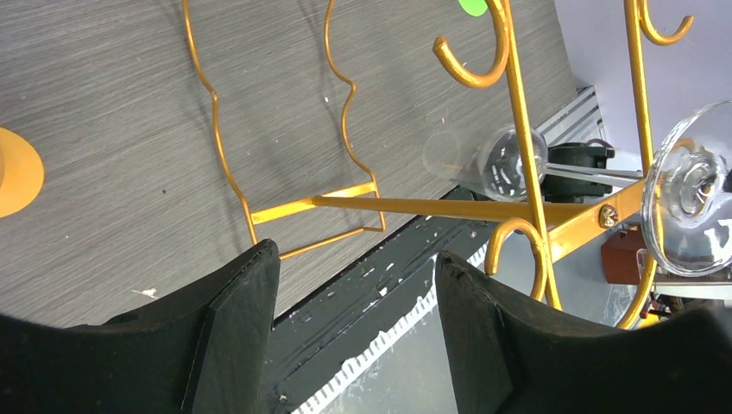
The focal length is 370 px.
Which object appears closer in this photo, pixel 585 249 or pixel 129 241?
pixel 129 241

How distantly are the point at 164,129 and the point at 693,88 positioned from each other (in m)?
0.815

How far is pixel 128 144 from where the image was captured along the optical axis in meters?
0.337

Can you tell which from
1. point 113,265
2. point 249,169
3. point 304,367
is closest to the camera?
point 113,265

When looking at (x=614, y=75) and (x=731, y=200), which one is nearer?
(x=731, y=200)

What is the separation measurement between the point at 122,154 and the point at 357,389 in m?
0.377

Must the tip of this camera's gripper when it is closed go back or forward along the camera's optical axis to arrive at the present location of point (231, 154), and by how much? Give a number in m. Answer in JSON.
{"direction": "forward", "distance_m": 0.237}

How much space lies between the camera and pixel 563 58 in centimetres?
69.5

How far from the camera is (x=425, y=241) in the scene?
52.8 cm

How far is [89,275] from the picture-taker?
32.6cm

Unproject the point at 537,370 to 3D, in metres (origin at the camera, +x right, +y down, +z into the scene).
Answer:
(0.029, 0.028, 0.064)

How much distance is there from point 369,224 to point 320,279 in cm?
9.3

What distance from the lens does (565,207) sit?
145 mm

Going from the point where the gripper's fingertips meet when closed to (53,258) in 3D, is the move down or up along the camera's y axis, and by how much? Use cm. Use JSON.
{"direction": "down", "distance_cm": 2.4}

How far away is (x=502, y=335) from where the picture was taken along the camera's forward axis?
78 mm

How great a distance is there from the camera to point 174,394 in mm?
66

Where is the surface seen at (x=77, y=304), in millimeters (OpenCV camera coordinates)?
(-252, 85, 321)

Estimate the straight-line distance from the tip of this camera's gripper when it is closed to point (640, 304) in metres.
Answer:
0.123

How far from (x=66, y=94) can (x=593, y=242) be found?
2.884 ft

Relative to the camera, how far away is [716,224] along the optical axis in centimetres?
16.4

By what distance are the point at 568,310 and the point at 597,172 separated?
36.2 centimetres

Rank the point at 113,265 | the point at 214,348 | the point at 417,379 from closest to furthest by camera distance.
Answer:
the point at 214,348 → the point at 113,265 → the point at 417,379

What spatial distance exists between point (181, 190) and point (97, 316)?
5.22 inches

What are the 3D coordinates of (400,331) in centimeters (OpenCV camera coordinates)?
(4.8, 16.9, 50.9)

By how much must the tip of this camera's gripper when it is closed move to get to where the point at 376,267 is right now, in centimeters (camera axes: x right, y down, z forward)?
(1.7, 6.0, 33.8)

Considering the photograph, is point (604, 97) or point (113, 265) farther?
point (604, 97)

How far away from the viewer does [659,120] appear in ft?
2.284
